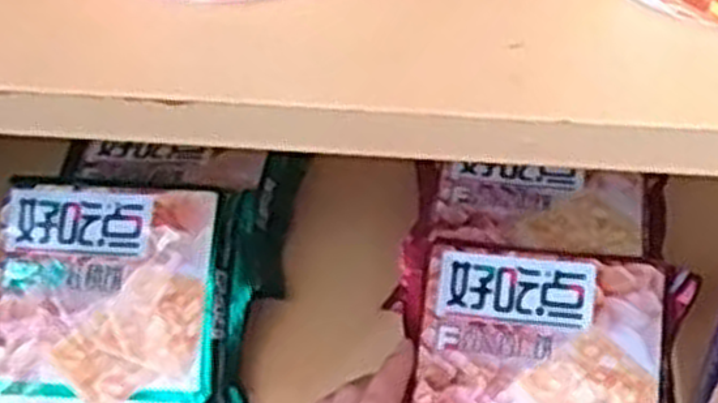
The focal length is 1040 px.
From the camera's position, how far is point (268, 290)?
1.967 feet

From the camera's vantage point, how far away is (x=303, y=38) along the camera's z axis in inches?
11.47

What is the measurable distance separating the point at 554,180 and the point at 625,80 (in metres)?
0.344

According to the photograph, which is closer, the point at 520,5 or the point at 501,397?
the point at 520,5

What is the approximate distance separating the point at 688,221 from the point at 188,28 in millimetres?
421

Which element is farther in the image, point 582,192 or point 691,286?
point 582,192

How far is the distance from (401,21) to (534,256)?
26.5 centimetres

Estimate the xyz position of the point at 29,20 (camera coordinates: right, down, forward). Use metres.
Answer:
(-0.094, -0.052, 0.304)

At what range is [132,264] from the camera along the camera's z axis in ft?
1.870

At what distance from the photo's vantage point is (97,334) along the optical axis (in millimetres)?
564

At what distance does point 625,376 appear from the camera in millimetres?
505

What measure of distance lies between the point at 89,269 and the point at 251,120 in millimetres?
314

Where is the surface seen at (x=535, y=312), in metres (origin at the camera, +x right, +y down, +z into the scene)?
(0.090, 0.057, 0.524)

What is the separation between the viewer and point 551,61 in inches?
11.06

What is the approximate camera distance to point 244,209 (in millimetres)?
578

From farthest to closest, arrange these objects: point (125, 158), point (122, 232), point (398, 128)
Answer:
point (125, 158) → point (122, 232) → point (398, 128)

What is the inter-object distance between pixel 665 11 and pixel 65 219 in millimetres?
384

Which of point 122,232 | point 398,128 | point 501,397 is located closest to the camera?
point 398,128

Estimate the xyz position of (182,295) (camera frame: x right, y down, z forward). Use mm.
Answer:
(-93, 50, 558)

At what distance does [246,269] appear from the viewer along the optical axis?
58.5 cm

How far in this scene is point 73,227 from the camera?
57.4cm

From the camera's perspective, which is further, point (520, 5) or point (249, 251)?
point (249, 251)

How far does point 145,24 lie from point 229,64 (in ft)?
0.096
